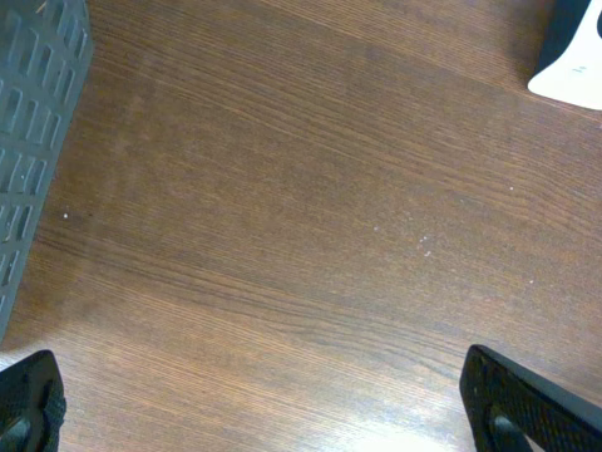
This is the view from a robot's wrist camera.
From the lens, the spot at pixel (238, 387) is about 36.3 cm away.
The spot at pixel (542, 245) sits 39.8 cm from the camera.
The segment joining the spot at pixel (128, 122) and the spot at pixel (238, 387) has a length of 25.7 cm.
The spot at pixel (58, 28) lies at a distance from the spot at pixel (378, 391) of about 38.7 cm.
